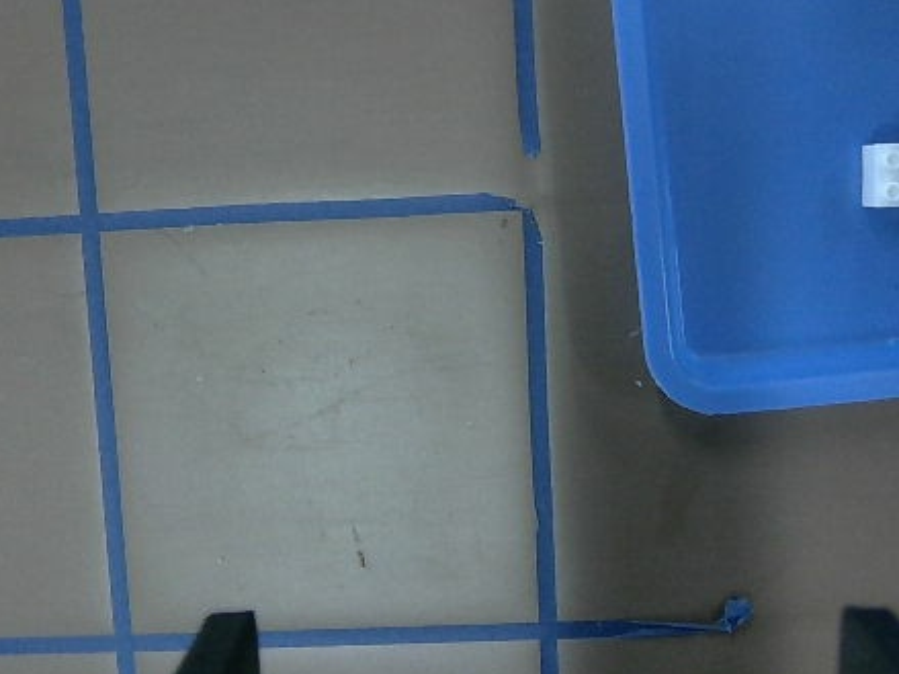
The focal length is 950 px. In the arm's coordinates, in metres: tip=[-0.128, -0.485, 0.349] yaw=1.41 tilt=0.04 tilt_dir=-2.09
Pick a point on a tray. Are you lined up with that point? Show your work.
Tray: pixel (842, 390)
Where the gripper would land: (529, 323)
Gap right in the picture ≈ 0.159 m
Gap up in the picture ≈ -0.030 m
Picture right, in the arm's axes = (cos(yaw), sin(yaw)) = (cos(1.41), sin(1.41)) = (0.160, 0.987)
Picture up, in the arm's axes = (-sin(yaw), cos(yaw)) = (-0.987, 0.160)
Move = gap right * picture right + gap up * picture up = 0.159 * (0.160, 0.987) + (-0.030) * (-0.987, 0.160) = (0.055, 0.152) m
Goal = tip + move = (-0.128, -0.485) + (0.055, 0.152) = (-0.073, -0.333) m
Distance to move = sqrt(0.055^2 + 0.152^2) = 0.162 m
Lined up (within 0.02 m)? 0.162 >= 0.02, so no
